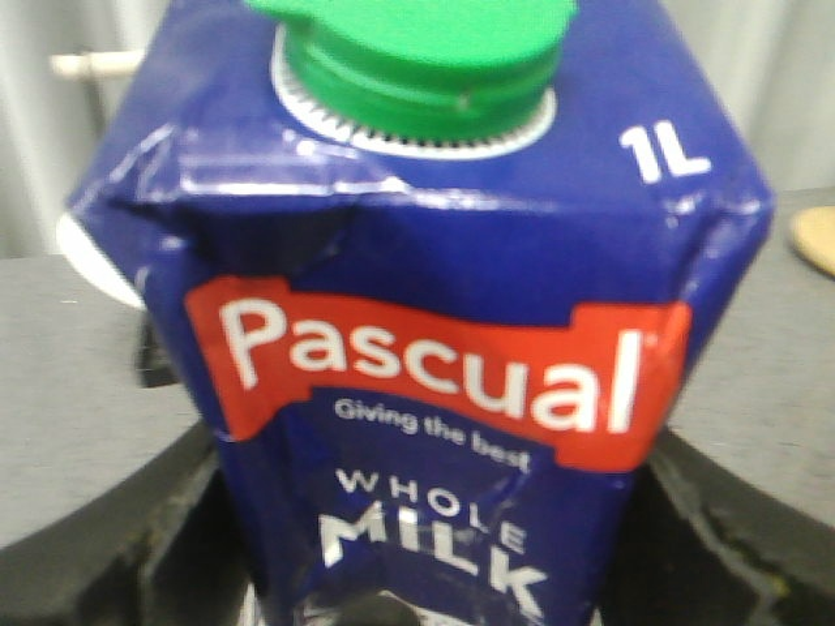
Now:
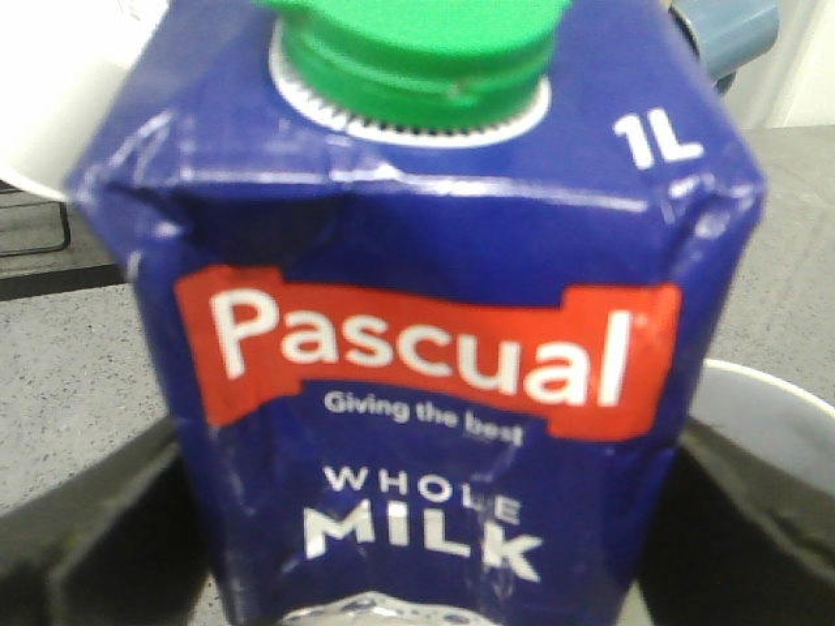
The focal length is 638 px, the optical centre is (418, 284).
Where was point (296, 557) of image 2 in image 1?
moved
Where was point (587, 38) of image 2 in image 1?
moved
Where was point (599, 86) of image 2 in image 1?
moved
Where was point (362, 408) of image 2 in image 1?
moved
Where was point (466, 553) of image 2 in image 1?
moved
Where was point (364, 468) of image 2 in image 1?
moved
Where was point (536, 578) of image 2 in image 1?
moved
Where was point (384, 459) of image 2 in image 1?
moved
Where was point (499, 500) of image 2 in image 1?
moved
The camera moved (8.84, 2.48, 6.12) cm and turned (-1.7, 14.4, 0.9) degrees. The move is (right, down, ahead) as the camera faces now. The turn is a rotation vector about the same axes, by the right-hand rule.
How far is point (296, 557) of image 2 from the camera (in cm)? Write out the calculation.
In image 1: it moved, so can't triangulate
Depth by eye ≈ 8.1 cm
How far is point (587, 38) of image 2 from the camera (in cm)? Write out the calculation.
In image 1: it moved, so can't triangulate
Depth by eye ≈ 6.6 cm
